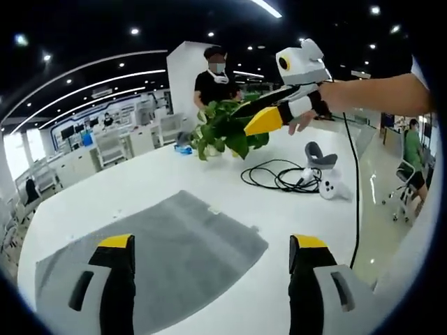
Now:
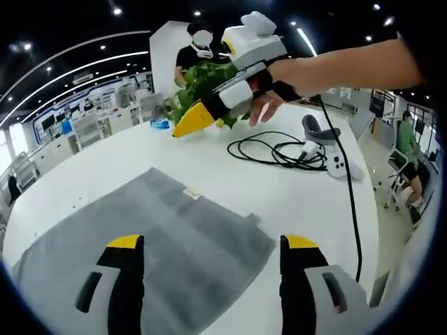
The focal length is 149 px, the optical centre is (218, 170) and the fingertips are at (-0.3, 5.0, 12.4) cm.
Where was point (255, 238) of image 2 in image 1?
[255, 241]
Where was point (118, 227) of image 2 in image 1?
[157, 233]
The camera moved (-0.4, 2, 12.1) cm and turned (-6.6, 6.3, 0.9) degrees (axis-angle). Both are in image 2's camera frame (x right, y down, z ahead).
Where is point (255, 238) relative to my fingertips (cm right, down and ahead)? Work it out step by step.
Match in image 1: (255, 241)
Lens distortion: too large to triangulate
Depth ~ 19.9 cm
Right of the camera ~ 5.6 cm
Down from the camera ~ 10.1 cm
Offset = (right, down, depth) - fingertips = (5.6, 10.1, 19.9) - (-0.3, 5.0, 12.4) = (5.9, 5.1, 7.5) cm
Would closing now pinch that exact spot? no
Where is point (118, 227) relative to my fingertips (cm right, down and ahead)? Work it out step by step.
Match in image 1: (157, 233)
Lens distortion: too large to triangulate
Depth ~ 21.1 cm
Right of the camera ~ -18.2 cm
Down from the camera ~ 10.5 cm
Offset = (right, down, depth) - fingertips = (-18.2, 10.5, 21.1) - (-0.3, 5.0, 12.4) = (-17.9, 5.5, 8.7) cm
Would closing now pinch that exact spot? no
